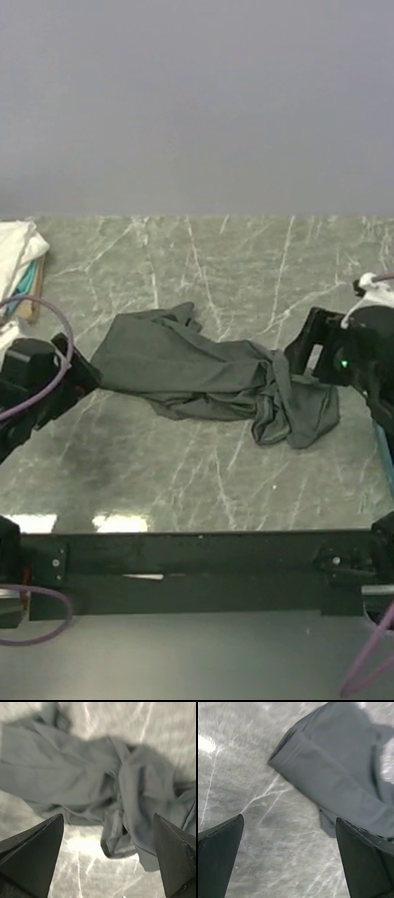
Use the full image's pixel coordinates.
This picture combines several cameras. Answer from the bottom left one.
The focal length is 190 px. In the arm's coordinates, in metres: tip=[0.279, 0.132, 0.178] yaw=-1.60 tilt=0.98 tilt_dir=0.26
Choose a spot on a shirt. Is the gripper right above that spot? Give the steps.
Shirt: at (101, 783)
Spot straight below the gripper: (146, 812)
Offset right in the picture ≈ -0.070 m
Offset up in the picture ≈ 0.045 m
Picture right, in the arm's axes = (cos(yaw), sin(yaw)) = (cos(-1.60), sin(-1.60)) = (-0.029, -1.000)
Picture up, in the arm's axes = (-sin(yaw), cos(yaw)) = (1.000, -0.029)
Move = offset right · picture right + offset up · picture up = -0.070 · (-0.029, -1.000) + 0.045 · (1.000, -0.029) = (0.047, 0.069) m
Goal = tip + move = (0.279, 0.132) + (0.047, 0.069) = (0.326, 0.201) m
Length of the move = √(0.047² + 0.069²) = 0.083 m
Lined up (within 0.02 m)? 0.083 ≥ 0.02, so no
